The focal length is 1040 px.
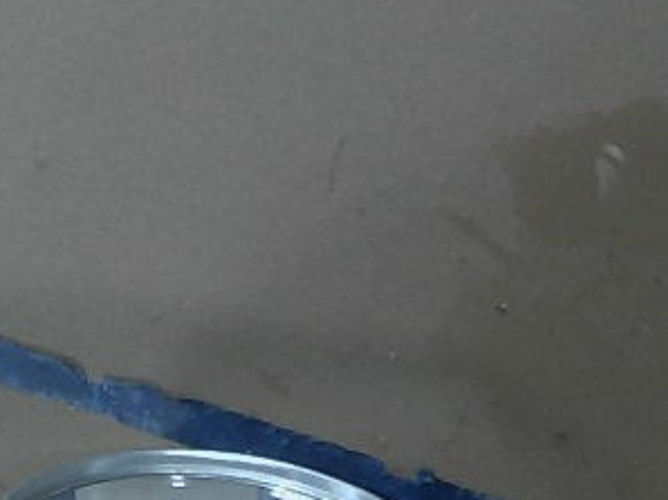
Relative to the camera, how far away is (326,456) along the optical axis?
0.206m

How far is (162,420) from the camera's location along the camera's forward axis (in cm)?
20.9

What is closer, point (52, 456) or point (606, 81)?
point (606, 81)

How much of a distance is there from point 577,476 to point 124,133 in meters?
0.108

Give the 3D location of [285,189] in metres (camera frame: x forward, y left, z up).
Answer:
(0.200, 0.009, 0.011)

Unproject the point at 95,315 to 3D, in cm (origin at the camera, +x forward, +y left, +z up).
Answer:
(20.8, 4.8, -1.3)

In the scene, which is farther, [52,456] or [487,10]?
[52,456]

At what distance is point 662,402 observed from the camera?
19.8 cm

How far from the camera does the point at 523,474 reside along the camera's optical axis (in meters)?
0.202

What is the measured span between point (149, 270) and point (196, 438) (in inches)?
1.40

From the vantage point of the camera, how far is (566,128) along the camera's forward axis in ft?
0.635

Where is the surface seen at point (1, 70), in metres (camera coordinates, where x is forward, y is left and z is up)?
(0.203, 0.066, 0.036)

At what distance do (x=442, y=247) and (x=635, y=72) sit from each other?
4.4cm

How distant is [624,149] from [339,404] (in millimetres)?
69

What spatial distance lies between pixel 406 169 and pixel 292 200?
22 millimetres

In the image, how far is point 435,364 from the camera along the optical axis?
20.2 centimetres

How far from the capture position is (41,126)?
0.667ft

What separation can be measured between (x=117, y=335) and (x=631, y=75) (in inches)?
4.20

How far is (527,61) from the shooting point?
0.632 feet

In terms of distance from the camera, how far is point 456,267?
7.83 inches
